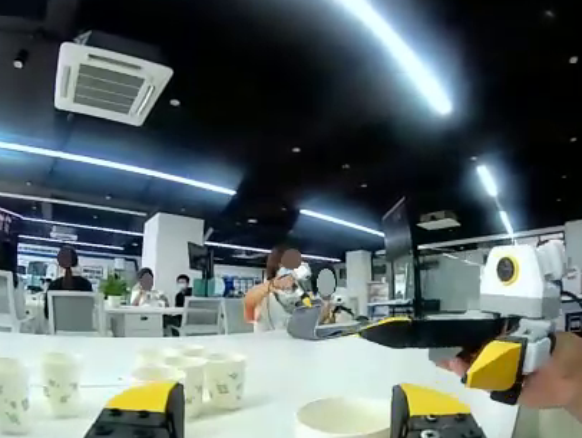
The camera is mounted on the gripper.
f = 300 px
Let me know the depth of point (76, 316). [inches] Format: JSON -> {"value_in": 65.0}
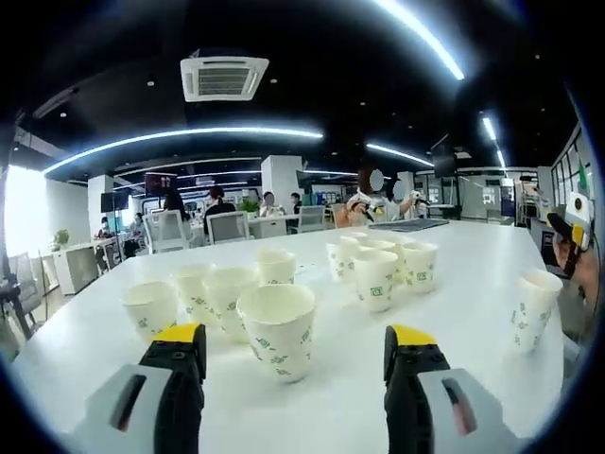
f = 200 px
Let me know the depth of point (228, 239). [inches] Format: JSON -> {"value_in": 81.3}
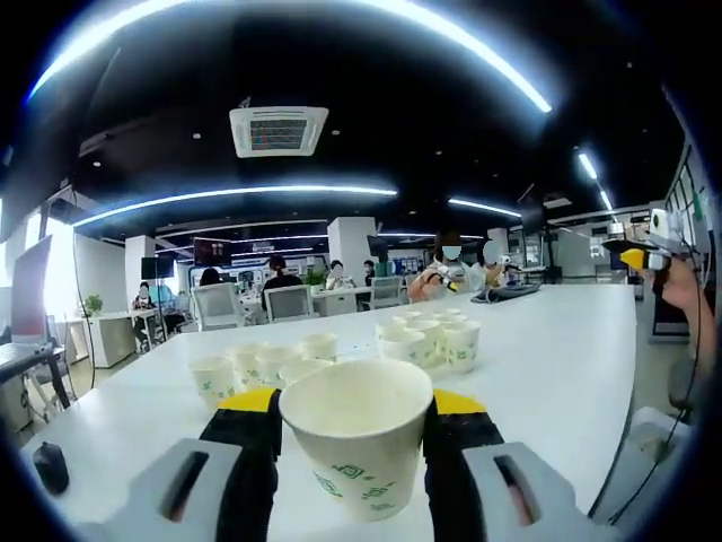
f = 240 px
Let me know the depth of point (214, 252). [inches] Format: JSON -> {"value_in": 102.7}
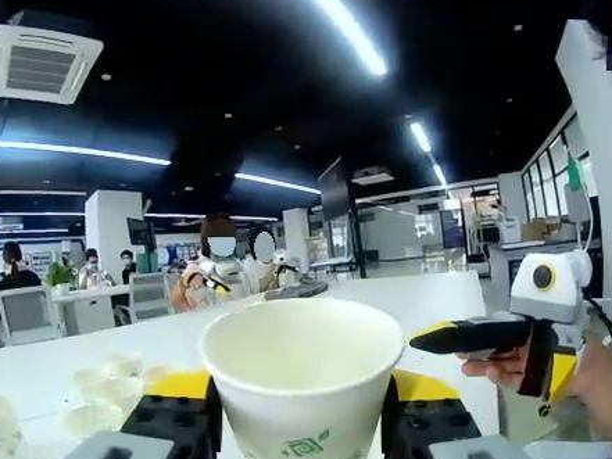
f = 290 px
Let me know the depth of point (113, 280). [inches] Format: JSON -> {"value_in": 131.3}
